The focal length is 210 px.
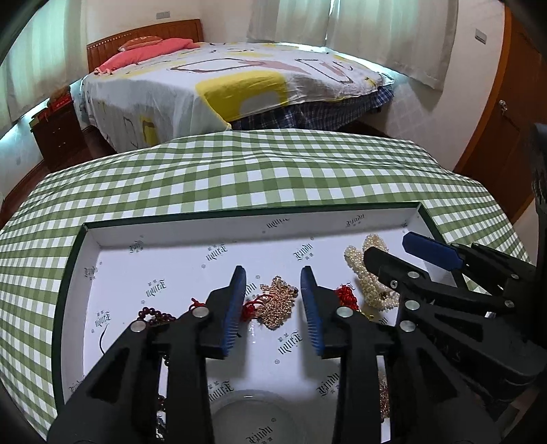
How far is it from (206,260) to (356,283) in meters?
0.124

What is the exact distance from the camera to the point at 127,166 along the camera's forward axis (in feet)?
0.784

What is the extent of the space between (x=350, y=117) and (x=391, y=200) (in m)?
0.774

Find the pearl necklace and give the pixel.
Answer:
[369,276]

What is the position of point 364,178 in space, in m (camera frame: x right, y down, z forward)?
(0.112, -0.052, 0.239)

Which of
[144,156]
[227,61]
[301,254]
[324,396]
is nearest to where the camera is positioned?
[324,396]

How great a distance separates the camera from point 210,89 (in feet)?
0.949

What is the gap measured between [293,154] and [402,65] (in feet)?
4.550

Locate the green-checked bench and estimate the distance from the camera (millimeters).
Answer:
(239, 170), 223 millimeters

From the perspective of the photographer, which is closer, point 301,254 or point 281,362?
point 281,362

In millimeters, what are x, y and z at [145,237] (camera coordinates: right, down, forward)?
(-109, 15, 155)

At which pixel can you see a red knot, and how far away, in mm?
[347,295], 136 mm

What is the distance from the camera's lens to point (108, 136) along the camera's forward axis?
0.801 meters

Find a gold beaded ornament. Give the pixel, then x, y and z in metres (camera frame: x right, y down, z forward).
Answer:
(277, 302), at (0.003, 0.058, 0.141)

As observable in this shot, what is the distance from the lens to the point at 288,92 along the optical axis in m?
0.410

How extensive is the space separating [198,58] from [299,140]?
58.8cm

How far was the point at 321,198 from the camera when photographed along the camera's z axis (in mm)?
218

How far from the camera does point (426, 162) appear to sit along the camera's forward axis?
0.354m

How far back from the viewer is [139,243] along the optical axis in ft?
0.518

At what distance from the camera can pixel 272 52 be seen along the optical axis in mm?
780

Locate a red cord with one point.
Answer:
[250,307]

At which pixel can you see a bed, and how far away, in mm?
[239, 85], 323 mm
